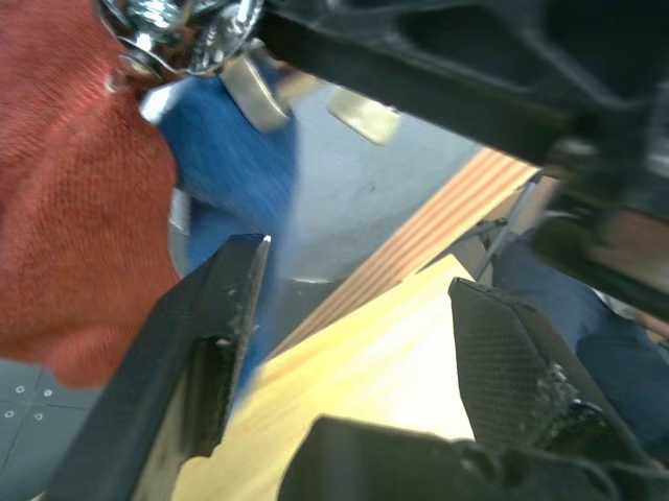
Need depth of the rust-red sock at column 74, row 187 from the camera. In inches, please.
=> 3 inches
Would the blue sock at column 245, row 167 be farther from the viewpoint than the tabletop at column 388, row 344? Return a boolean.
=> false
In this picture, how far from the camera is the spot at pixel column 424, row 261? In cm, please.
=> 49 centimeters
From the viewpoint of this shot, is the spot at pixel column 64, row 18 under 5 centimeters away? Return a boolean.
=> false
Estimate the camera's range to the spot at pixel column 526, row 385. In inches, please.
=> 3 inches
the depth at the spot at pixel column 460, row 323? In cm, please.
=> 10 centimeters
